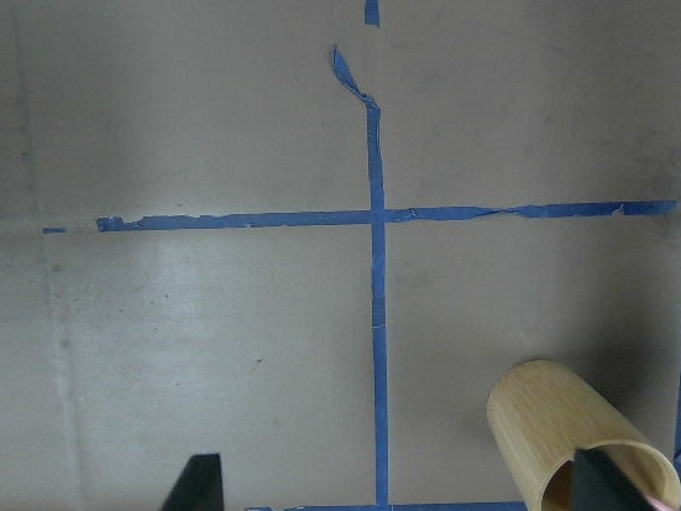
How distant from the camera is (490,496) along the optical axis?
0.461m

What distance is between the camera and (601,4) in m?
0.397

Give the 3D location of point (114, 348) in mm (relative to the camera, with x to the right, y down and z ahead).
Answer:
(-175, 72, 448)

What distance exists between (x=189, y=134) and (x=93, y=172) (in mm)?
77

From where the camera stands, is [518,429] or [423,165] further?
[423,165]

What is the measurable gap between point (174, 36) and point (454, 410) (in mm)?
347

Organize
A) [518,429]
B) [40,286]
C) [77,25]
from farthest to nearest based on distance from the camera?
[40,286]
[77,25]
[518,429]

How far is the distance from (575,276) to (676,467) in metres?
0.181

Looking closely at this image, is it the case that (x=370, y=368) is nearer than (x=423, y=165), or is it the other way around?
(x=423, y=165)

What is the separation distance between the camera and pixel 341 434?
0.455 meters

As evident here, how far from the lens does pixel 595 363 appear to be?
1.446 ft

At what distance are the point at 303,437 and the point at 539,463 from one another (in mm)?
191

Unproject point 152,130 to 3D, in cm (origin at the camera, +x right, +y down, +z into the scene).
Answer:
(-13.6, -9.1, 42.0)

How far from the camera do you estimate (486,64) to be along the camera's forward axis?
0.406 meters

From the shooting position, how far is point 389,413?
452 mm

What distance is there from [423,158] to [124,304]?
0.251 m

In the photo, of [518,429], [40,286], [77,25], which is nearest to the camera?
[518,429]

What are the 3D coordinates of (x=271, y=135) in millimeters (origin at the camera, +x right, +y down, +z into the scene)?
(-50, -87, 418)

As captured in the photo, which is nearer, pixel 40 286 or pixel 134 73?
pixel 134 73

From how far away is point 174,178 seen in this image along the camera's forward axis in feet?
1.394

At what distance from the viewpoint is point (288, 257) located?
43.3 centimetres

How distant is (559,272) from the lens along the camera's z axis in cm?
42.9

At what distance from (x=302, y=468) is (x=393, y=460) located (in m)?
0.073
